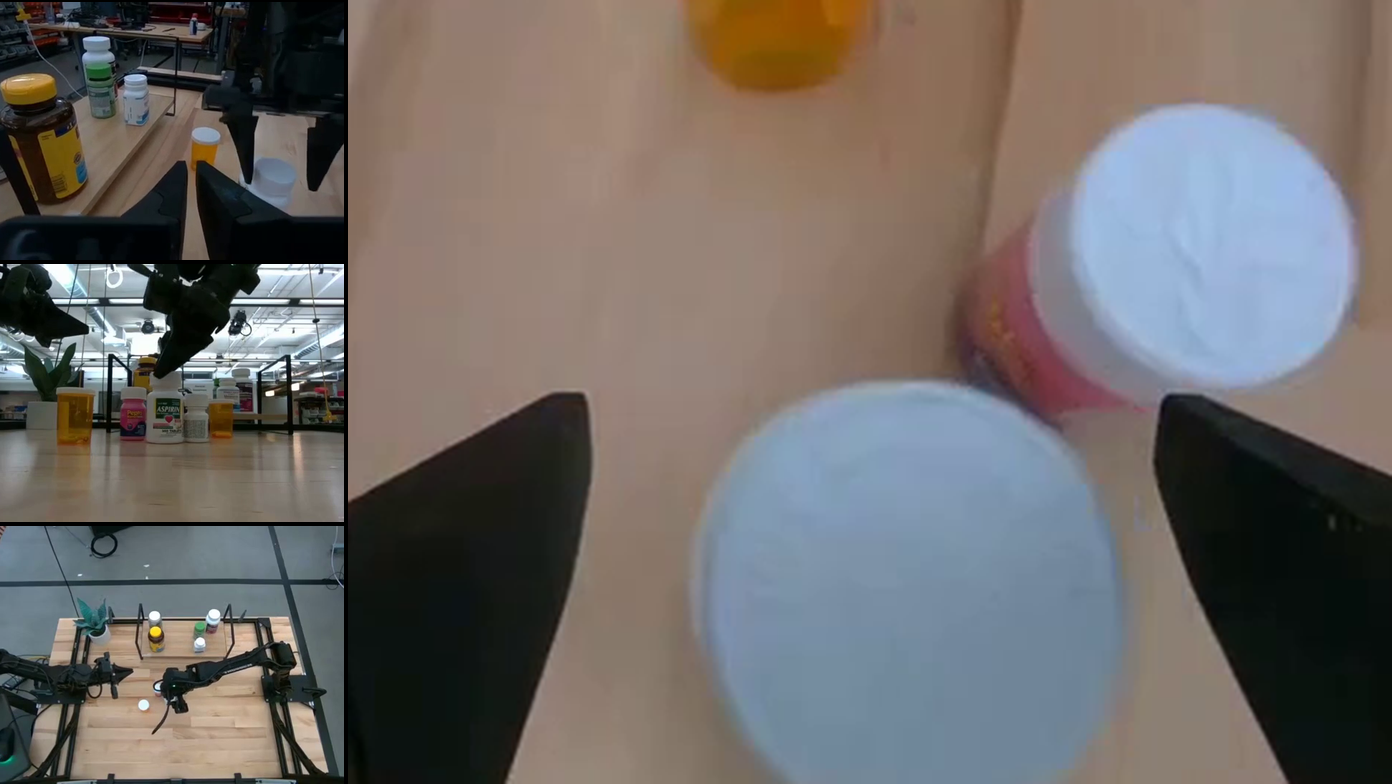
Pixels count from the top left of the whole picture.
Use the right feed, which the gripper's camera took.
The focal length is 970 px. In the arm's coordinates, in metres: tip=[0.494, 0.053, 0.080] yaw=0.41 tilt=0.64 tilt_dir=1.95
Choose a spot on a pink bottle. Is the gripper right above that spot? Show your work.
Pink bottle: pixel (1156, 283)
Spot straight below the gripper: (890, 429)
Gap right in the picture ≈ 0.036 m
Gap up in the picture ≈ 0.019 m
Picture right, in the arm's axes = (cos(yaw), sin(yaw)) = (cos(0.41), sin(0.41)) = (0.917, 0.399)
Picture up, in the arm's axes = (-sin(yaw), cos(yaw)) = (-0.399, 0.917)
Move = gap right * picture right + gap up * picture up = 0.036 * (0.917, 0.399) + 0.019 * (-0.399, 0.917) = (0.025, 0.032) m
Goal = tip + move = (0.494, 0.053) + (0.025, 0.032) = (0.519, 0.085) m
Distance to move = sqrt(0.025^2 + 0.032^2) = 0.041 m
Lined up (within 0.02 m)? 0.041 >= 0.02, so no
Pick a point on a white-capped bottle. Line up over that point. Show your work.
White-capped bottle: pixel (906, 580)
Spot straight below the gripper: (890, 429)
Gap right in the picture ≈ 0.001 m
Gap up in the picture ≈ -0.016 m
Picture right, in the arm's axes = (cos(yaw), sin(yaw)) = (cos(0.41), sin(0.41)) = (0.917, 0.399)
Picture up, in the arm's axes = (-sin(yaw), cos(yaw)) = (-0.399, 0.917)
Move = gap right * picture right + gap up * picture up = 0.001 * (0.917, 0.399) + (-0.016) * (-0.399, 0.917) = (0.007, -0.014) m
Goal = tip + move = (0.494, 0.053) + (0.007, -0.014) = (0.501, 0.039) m
Distance to move = sqrt(0.007^2 + (-0.014)^2) = 0.016 m
Lined up before the move (within 0.02 m)? 0.016 < 0.02, so yes
